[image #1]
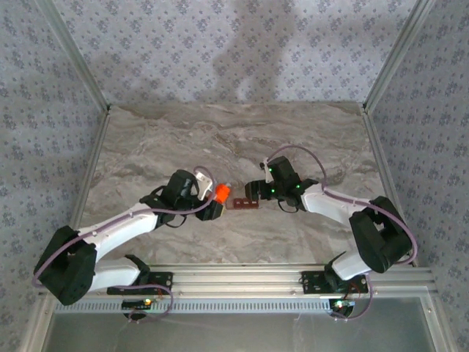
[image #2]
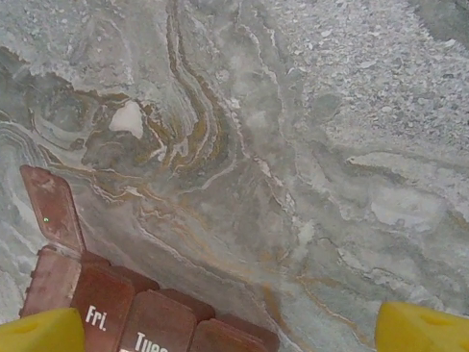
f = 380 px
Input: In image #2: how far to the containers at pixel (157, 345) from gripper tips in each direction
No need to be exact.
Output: left: 26 millimetres, down: 44 millimetres, forward: 31 millimetres
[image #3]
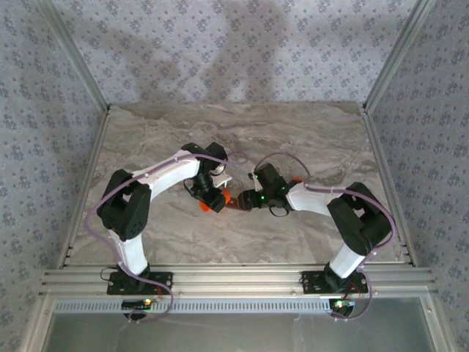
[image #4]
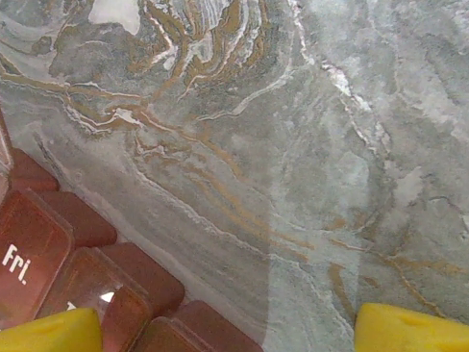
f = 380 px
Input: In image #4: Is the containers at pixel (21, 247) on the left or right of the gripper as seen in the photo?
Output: left
